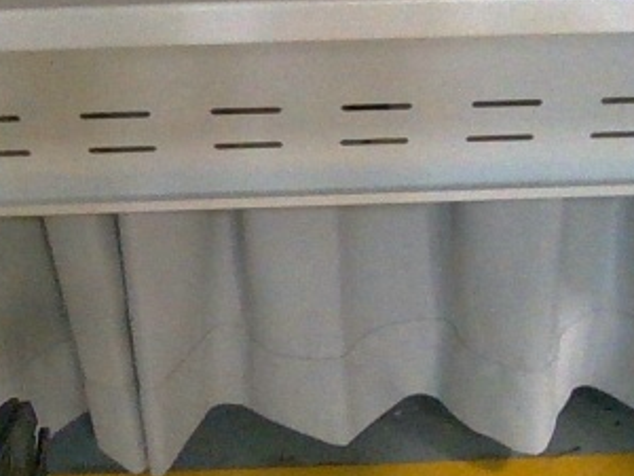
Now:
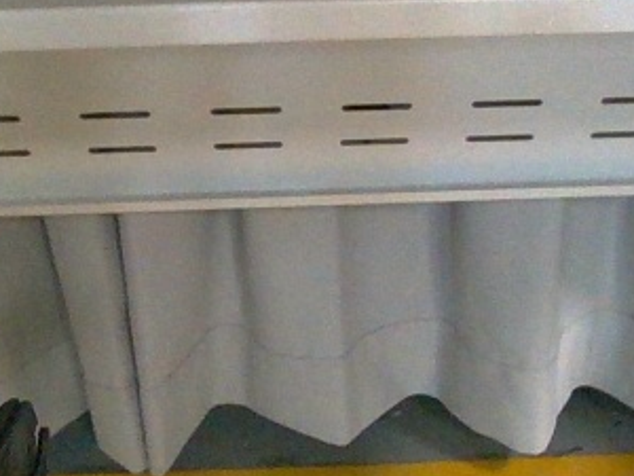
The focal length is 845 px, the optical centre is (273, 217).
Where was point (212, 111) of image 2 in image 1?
[212, 110]
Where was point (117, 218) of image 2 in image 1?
[116, 218]
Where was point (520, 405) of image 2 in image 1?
[520, 405]
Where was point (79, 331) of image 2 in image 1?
[79, 331]
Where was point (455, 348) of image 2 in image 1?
[455, 347]
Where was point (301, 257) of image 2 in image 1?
[301, 257]
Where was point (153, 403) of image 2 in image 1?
[153, 403]
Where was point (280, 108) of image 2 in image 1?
[280, 108]
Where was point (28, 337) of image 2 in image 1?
[28, 337]
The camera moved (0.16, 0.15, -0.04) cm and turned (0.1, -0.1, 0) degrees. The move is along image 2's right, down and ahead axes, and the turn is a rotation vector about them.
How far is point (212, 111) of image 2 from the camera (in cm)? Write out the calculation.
Same point in image 1: (212, 110)
Lens distortion: small
Corrected for the turn = (212, 110) rotated by (-0.1, 0.1, 0) degrees = (213, 112)
Parallax in x = 213 − 212 = 1 px, too small to triangulate
Estimated depth ≈ 52.8 cm
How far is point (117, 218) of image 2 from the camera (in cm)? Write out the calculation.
Same point in image 1: (116, 218)
Lens distortion: small
Corrected for the turn = (116, 218) rotated by (-0.1, 0.1, 0) degrees = (118, 219)
Parallax in x = 118 − 117 = 1 px, too small to triangulate
Estimated depth ≈ 65.7 cm
